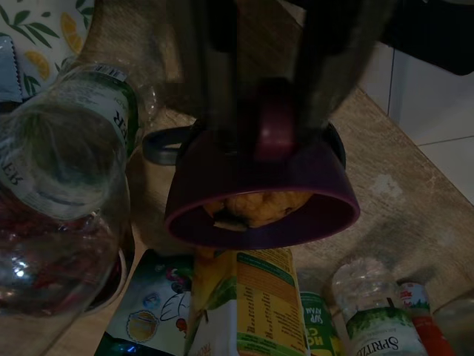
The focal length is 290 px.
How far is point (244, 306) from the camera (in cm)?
21.4
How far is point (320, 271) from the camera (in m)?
0.339
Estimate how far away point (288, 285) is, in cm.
24.9
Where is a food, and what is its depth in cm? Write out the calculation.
Location: (238, 213)
Opposite edges: (213, 217), (308, 200)
Size in the image = sqrt((308 - 213)^2 + (217 - 200)^2) = 97 px
True size: about 6.4 cm
Distance from the camera = focal length * true size / size in the image = 290 * 6.4 / 97 = 19.1 cm
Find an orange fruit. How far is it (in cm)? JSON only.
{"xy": [37, 58], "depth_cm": 18.3}
